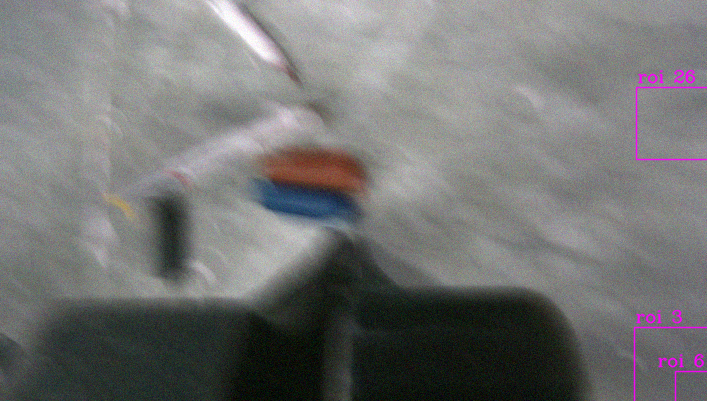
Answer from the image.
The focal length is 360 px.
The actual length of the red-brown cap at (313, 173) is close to 4.0cm.
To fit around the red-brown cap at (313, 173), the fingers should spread 1.5cm.
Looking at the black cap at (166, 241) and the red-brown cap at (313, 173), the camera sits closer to the red-brown cap.
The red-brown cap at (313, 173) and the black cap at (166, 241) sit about 9.7cm from each other.
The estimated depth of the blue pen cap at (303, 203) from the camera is 14.7cm.
